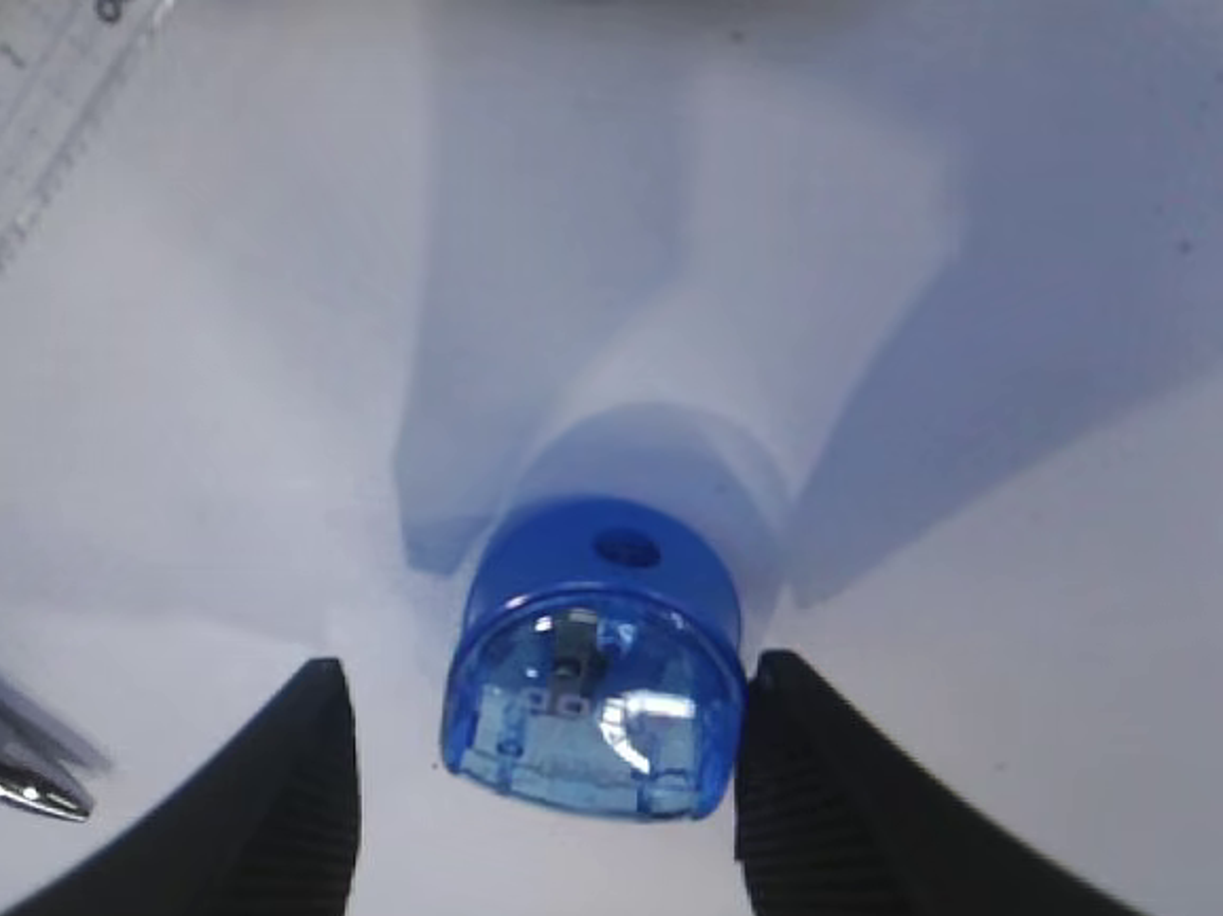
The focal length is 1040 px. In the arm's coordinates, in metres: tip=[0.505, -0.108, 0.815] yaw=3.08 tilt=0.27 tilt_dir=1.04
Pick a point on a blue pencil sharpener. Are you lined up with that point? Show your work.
Blue pencil sharpener: pixel (595, 682)
Where the gripper would land: (539, 685)
Error right in the image ~ 0.007 m
Error up in the image ~ 0.001 m
Image right, in the arm's axes = (cos(yaw), sin(yaw)) = (cos(3.08), sin(3.08)) = (-0.998, 0.062)
Image up, in the arm's axes = (-sin(yaw), cos(yaw)) = (-0.062, -0.998)
Move = error right * image right + error up * image up = 0.007 * (-0.998, 0.062) + 0.001 * (-0.062, -0.998) = (-0.007, -0.001) m
Target = tip + move = (0.505, -0.108) + (-0.007, -0.001) = (0.498, -0.109) m
Distance to move = sqrt((-0.007)**2 + (-0.001)**2) = 0.007 m
Lined up (within 0.02 m)? 0.007 < 0.02, so yes
